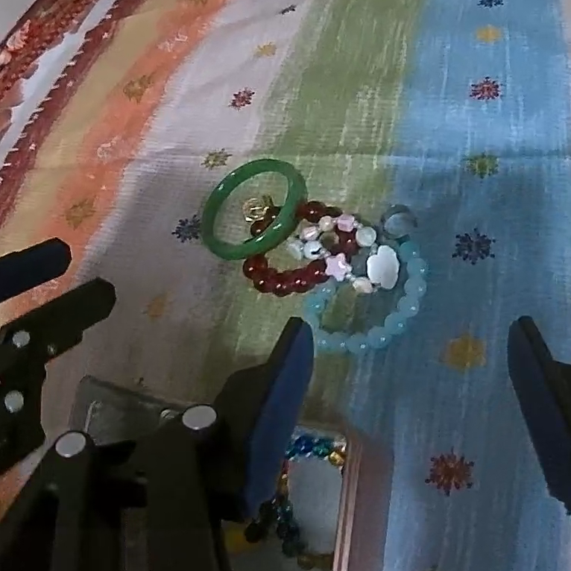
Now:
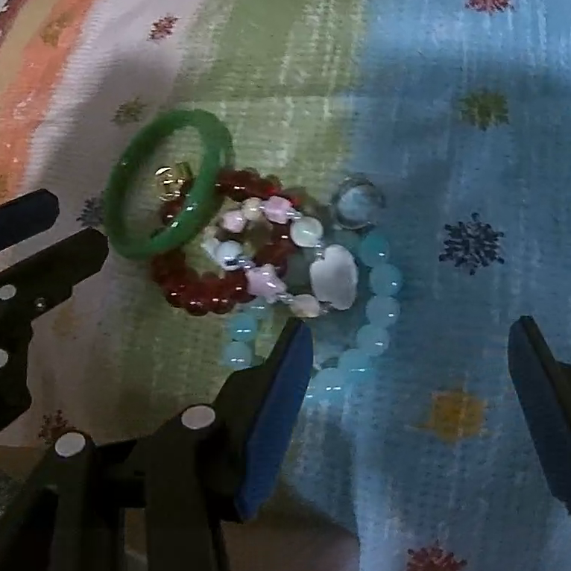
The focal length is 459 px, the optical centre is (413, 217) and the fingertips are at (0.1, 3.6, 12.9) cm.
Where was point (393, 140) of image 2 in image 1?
[421, 184]
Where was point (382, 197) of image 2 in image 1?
[414, 220]
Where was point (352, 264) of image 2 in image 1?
[395, 258]
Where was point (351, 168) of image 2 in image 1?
[393, 201]
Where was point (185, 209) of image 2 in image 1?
[272, 226]
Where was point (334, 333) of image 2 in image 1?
[380, 304]
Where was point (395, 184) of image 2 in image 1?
[423, 211]
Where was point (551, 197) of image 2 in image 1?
[525, 216]
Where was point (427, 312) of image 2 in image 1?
[444, 288]
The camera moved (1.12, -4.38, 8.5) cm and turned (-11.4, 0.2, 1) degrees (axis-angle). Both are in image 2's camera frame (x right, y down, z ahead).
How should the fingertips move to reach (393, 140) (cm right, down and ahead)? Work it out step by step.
Same point in image 1: (421, 184)
Lens distortion: small
With the camera's turn undone = (421, 184) rotated by (11.4, -0.2, -1) degrees = (418, 89)
Shift in y = 89 − 140 = -51 px
Pixels from centre = 89 − 217 = -128 px
Depth = (focal length × move down − pixels from centre × move ahead) / shift = (459 × (-4.38) − (-128) × 8.5) / (-51) = (-2010.42 − (-1088)) / (-51) = -922.42 / (-51) = 18.1 cm
Right of the camera = (x − centre x) × depth / focal length = (393 − 413) × 18.1 / 459 = -0.8 cm
Down from the camera = (y − centre y) × depth / focal length = (140 − 217) × 18.1 / 459 = -3.0 cm
From the fingertips = (right, down, depth) − fingertips = (-0.8, -3.0, 18.1) − (0.1, 3.6, 12.9) = (-0.9, -6.6, 5.2) cm
Between the fingers? no
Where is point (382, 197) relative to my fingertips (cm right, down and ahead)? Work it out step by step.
Same point in image 1: (414, 220)
Lens distortion: small
With the camera's turn undone = (414, 220) rotated by (11.4, -0.2, -1) degrees = (412, 128)
Shift in y = 128 − 197 = -69 px
Pixels from centre = 128 − 217 = -89 px
Depth = (focal length × move down − pixels from centre × move ahead) / shift = (459 × (-4.38) − (-89) × 8.5) / (-69) = (-2010.42 − (-756.5)) / (-69) = -1253.92 / (-69) = 18.2 cm
Right of the camera = (x − centre x) × depth / focal length = (382 − 413) × 18.2 / 459 = -1.2 cm
Down from the camera = (y − centre y) × depth / focal length = (197 − 217) × 18.2 / 459 = -0.8 cm
From the fingertips = (right, down, depth) − fingertips = (-1.2, -0.8, 18.2) − (0.1, 3.6, 12.9) = (-1.3, -4.4, 5.3) cm
Between the fingers? no
